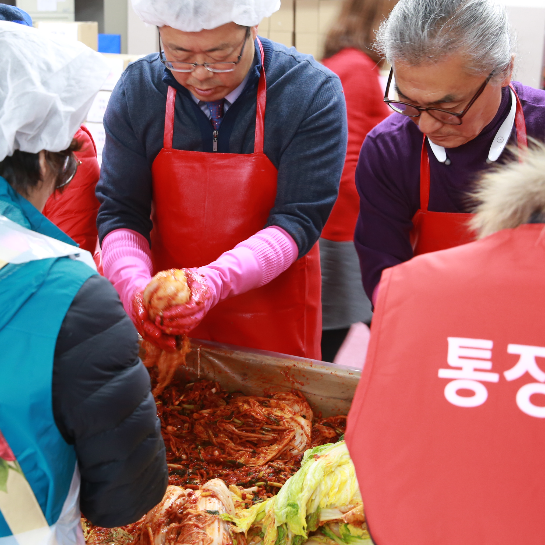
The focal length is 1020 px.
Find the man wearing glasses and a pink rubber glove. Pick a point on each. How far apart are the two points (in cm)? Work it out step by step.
Man wearing glasses: at (220, 161), depth ≈ 198.0 cm
Pink rubber glove: at (232, 277), depth ≈ 183.2 cm
Difference across the image ≈ 21.4 cm
Depth difference = 198.0 - 183.2 = 14.8 cm
Total distance = √(difference across the image² + depth difference²) = √(21.4² + 14.8²) = 26.0 cm
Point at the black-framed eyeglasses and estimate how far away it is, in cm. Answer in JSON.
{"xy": [430, 110], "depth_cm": 172.5}
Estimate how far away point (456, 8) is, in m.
1.660
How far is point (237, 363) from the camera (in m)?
1.935
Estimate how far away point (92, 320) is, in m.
1.266
